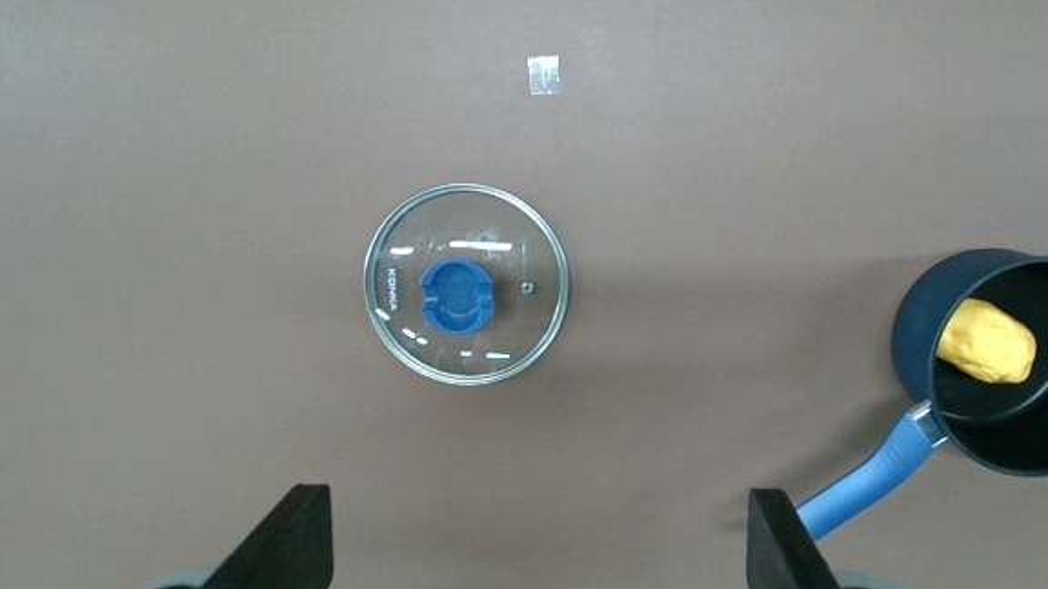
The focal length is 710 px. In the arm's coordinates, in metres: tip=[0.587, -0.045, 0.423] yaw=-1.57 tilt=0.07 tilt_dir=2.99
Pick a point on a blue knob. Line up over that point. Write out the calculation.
Blue knob: pixel (459, 289)
Where the gripper would land: (581, 229)
Error right in the image ≈ -0.094 m
Error up in the image ≈ -0.037 m
Image right, in the arm's axes = (cos(yaw), sin(yaw)) = (cos(-1.57), sin(-1.57)) = (0.001, -1.000)
Image up, in the arm's axes = (-sin(yaw), cos(yaw)) = (1.000, 0.001)
Move = error right · image right + error up · image up = -0.094 · (0.001, -1.000) + (-0.037) · (1.000, 0.001) = (-0.037, 0.094) m
Goal = tip + move = (0.587, -0.045) + (-0.037, 0.094) = (0.550, 0.049) m
Distance to move = √((-0.037)² + 0.094²) = 0.101 m
Lined up already (within 0.02 m)? 0.101 ≥ 0.02, so no
